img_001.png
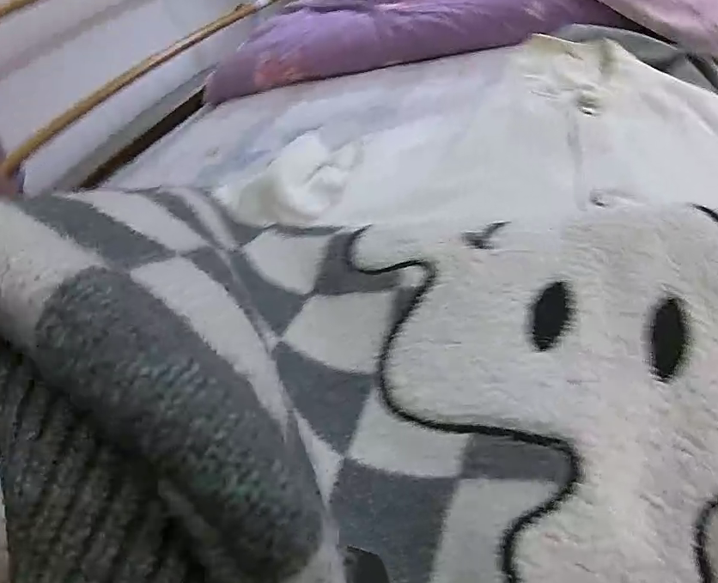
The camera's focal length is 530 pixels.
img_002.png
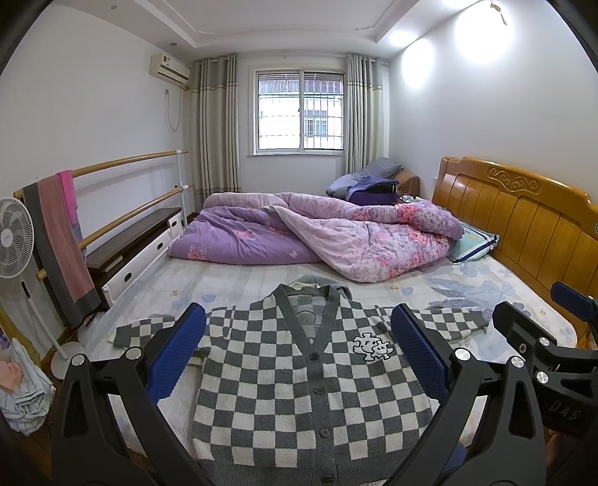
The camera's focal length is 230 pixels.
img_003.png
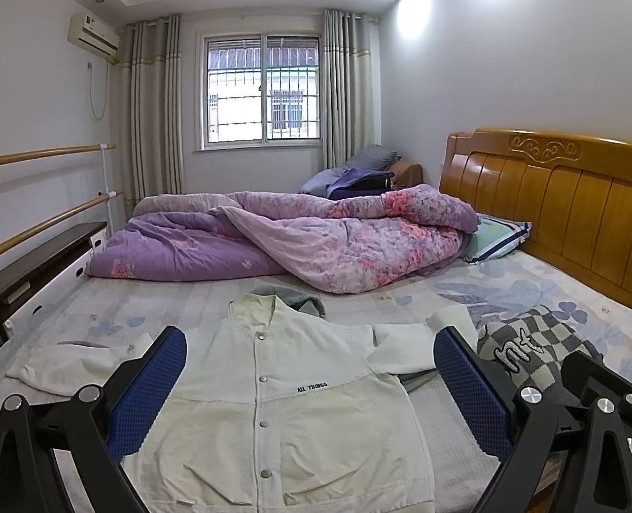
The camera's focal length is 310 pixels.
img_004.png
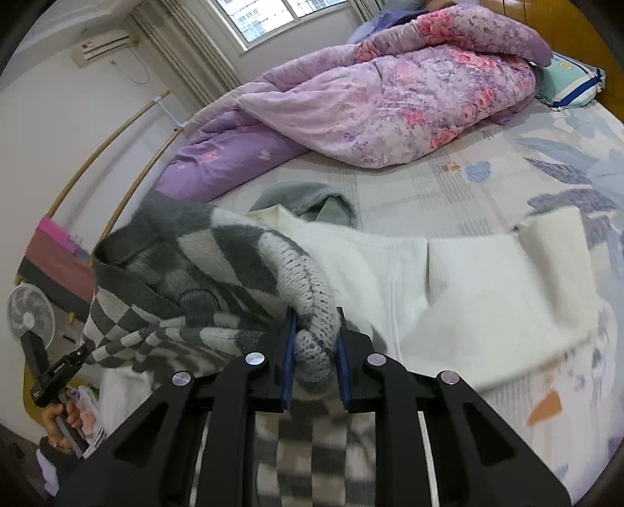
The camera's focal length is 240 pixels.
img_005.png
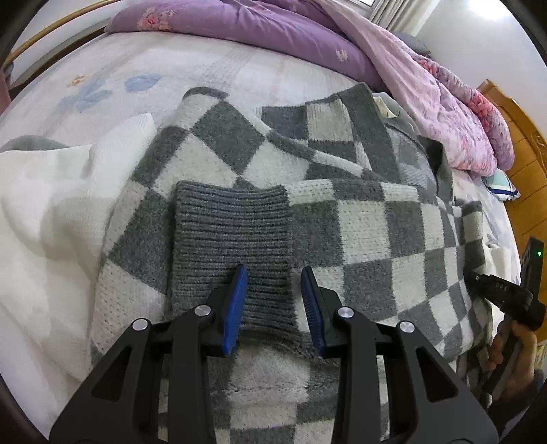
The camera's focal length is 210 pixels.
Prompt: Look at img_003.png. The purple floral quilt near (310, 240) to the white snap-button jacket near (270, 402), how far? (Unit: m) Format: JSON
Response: {"estimate_m": 0.658}

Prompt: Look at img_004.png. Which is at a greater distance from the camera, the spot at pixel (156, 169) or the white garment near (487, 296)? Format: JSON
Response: {"estimate": "spot at pixel (156, 169)"}

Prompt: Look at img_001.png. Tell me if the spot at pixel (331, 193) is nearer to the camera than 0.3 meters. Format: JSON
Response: {"estimate": false}

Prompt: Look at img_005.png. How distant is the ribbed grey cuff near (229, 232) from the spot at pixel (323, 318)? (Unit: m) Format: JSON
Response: {"estimate_m": 0.066}

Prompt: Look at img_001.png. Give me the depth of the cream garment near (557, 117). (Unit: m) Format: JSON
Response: {"estimate_m": 0.419}

